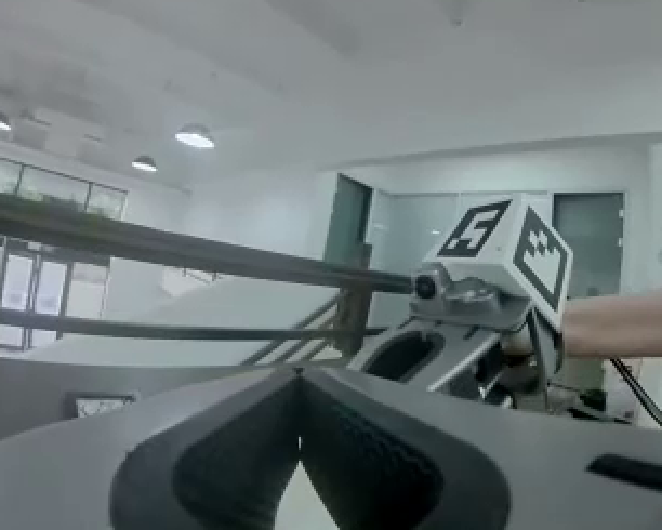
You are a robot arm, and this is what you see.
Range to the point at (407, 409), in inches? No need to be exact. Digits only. 3
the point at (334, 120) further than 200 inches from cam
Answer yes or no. No
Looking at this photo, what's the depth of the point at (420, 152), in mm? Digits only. 2753
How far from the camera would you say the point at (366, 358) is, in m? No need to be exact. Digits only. 0.24
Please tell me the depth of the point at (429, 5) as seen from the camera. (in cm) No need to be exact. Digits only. 245
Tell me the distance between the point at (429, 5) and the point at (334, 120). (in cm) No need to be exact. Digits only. 159
